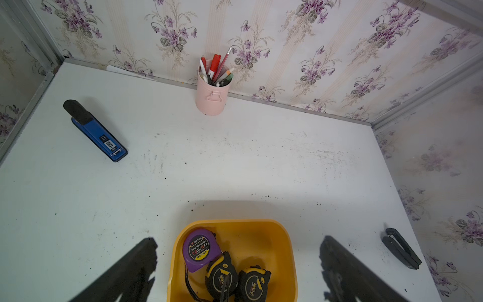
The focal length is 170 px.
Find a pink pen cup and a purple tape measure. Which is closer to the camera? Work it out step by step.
Pink pen cup: pixel (212, 96), depth: about 45.1 cm
Purple tape measure: pixel (202, 250), depth: about 34.2 cm
Compare the depths: 34.2 < 45.1
Closer: purple tape measure
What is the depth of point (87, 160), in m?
0.384
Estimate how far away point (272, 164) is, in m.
0.517
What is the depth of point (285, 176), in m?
0.512
